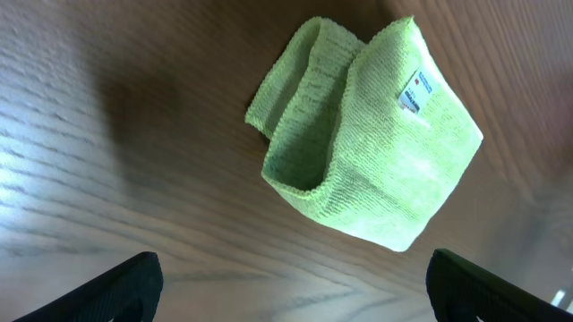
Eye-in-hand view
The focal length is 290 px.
Estimate depth: the green cloth @ [367, 161]. In centimeters, please. Format: JSON
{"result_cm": 16.5}
Edge to edge, how wide is the green cloth @ [367, 161]? In centimeters, please. Format: JSON
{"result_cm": 11.5}
